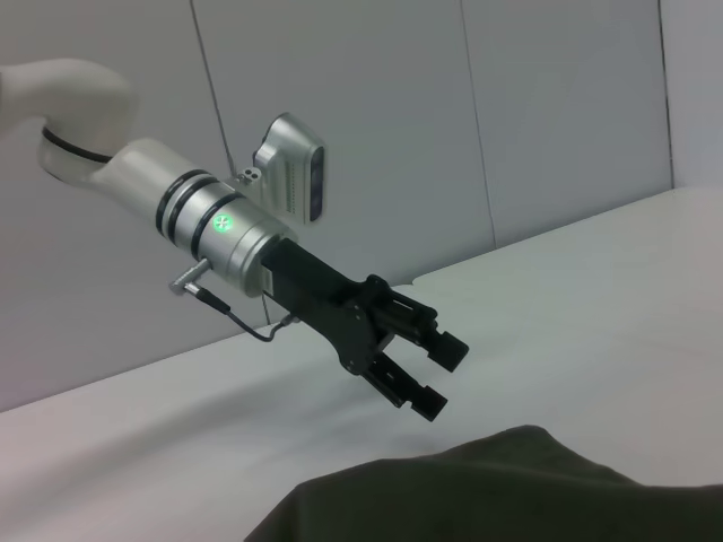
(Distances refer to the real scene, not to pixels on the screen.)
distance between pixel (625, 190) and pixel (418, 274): 45cm.
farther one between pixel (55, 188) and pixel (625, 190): Pixel (625, 190).
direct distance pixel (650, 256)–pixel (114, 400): 67cm.
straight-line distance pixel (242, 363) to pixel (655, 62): 90cm.
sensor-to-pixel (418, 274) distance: 103cm.
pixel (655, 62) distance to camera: 120cm.
